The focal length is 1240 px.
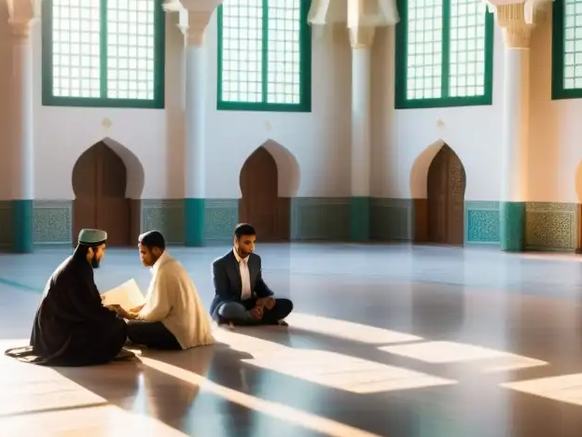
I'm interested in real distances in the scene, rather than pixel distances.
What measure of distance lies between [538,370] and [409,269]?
7596mm

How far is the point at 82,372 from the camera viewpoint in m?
7.69

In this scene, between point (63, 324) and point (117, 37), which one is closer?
point (63, 324)

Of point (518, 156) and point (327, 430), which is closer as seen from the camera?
point (327, 430)

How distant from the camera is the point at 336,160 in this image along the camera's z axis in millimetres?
21148

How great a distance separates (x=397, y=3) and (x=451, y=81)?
180 centimetres

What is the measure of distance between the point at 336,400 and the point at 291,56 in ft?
46.9

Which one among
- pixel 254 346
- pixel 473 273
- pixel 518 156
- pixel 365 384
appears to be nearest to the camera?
pixel 365 384

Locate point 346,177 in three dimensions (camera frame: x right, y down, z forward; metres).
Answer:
(0.95, -0.70, 21.26)

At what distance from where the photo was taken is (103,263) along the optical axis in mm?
16174

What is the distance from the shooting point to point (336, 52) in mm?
20979

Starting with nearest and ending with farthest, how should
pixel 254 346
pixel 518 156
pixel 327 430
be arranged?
pixel 327 430 → pixel 254 346 → pixel 518 156

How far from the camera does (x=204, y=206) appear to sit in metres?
19.7

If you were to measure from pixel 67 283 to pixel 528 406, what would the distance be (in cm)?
305

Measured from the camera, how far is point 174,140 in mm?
19522

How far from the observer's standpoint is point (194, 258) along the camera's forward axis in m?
17.1

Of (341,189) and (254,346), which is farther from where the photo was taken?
(341,189)

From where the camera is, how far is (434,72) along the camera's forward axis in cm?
2014

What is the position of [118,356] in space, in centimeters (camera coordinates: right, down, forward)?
(-113, 91, 812)

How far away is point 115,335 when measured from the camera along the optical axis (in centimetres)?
803

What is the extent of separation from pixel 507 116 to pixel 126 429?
44.2 ft

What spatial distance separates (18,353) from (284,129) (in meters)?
12.7

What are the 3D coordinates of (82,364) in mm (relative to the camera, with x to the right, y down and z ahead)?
(-1338, 937, 7902)
